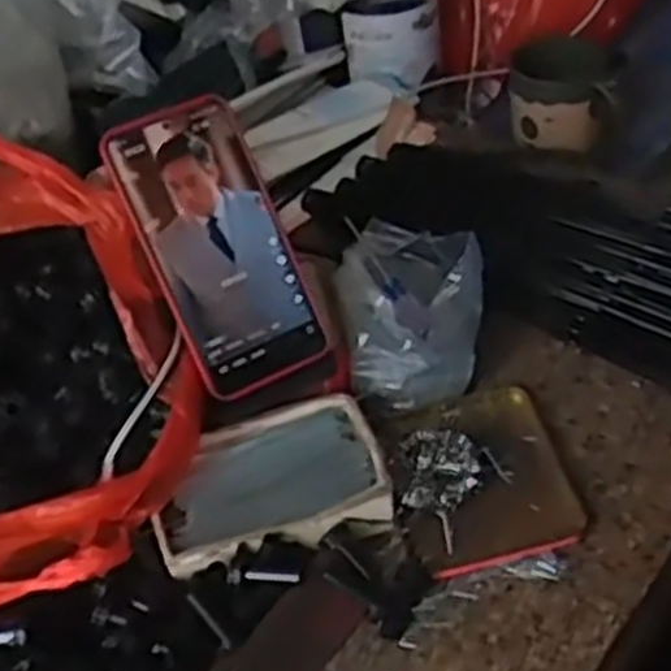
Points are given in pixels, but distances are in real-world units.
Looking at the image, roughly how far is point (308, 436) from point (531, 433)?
136 mm

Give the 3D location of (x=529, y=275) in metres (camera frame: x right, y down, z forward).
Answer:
(0.131, -0.041, 0.668)

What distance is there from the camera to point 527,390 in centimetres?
63.7

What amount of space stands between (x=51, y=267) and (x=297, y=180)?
0.25 m

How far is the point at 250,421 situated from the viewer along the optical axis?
60.4 centimetres

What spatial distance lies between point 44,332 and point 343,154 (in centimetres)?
32.9

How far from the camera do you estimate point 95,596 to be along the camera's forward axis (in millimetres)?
537

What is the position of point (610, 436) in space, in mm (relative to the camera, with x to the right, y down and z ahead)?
(167, 61, 603)

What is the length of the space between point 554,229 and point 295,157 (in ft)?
0.92

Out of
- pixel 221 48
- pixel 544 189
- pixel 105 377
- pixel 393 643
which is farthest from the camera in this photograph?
pixel 221 48

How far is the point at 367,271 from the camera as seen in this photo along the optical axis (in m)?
0.65

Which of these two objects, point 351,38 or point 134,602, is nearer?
point 134,602

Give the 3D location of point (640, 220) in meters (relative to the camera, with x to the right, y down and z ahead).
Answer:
(0.214, -0.081, 0.690)

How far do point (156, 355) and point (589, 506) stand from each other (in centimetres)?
26.0

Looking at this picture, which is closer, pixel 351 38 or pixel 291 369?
pixel 291 369

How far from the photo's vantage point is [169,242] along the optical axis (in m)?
0.57

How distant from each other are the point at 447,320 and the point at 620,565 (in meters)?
0.18

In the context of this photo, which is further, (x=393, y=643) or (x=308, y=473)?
(x=308, y=473)

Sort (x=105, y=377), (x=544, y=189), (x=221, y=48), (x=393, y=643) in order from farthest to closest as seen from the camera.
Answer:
(x=221, y=48), (x=544, y=189), (x=105, y=377), (x=393, y=643)

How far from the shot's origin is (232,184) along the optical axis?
584mm

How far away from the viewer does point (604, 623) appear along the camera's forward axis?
51.0 centimetres

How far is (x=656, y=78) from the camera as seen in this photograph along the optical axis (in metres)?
1.09

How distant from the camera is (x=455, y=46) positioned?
3.257ft
